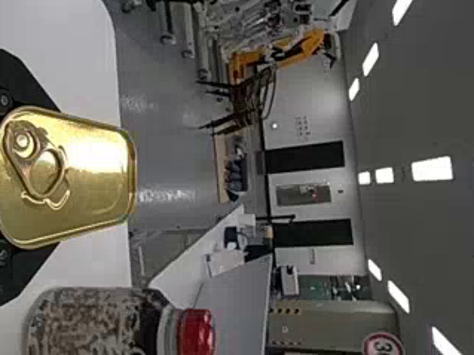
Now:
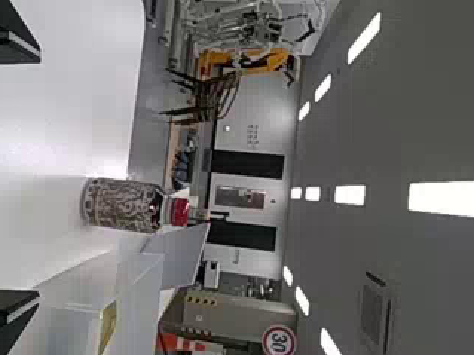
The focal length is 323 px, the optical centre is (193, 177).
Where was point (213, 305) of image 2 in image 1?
[297, 313]
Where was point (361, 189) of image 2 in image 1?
[446, 161]
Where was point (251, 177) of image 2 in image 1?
[311, 170]
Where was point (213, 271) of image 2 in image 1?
[290, 276]
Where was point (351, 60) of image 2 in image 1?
[398, 20]
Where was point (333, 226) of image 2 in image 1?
[418, 208]
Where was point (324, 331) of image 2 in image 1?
[435, 330]
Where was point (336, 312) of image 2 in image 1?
[447, 307]
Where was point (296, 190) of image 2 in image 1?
[364, 175]
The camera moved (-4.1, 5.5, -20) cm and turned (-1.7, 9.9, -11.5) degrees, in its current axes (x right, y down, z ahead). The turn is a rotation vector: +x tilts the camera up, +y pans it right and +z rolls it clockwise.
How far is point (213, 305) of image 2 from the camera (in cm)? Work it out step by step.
In image 1: (297, 313)
Lens distortion: small
Corrected for the turn = (297, 313) rotated by (1.7, -9.9, 11.5) degrees = (211, 309)
Shift in y = 309 - 305 = 4 px, too small to triangulate
Depth by eye: about 772.4 cm
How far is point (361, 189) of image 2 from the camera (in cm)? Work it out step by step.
In image 1: (446, 161)
Lens distortion: small
Corrected for the turn = (446, 161) rotated by (1.7, -9.9, 11.5) degrees = (365, 194)
Shift in y = 194 - 189 = 5 px, too small to triangulate
Depth by eye: about 449.1 cm
